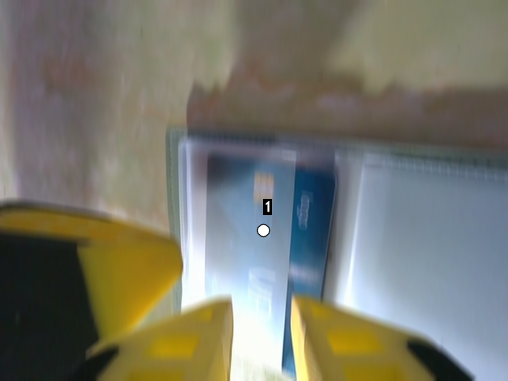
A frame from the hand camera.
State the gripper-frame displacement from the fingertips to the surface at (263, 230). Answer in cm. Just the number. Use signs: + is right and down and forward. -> +0.1, -0.9, +3.1
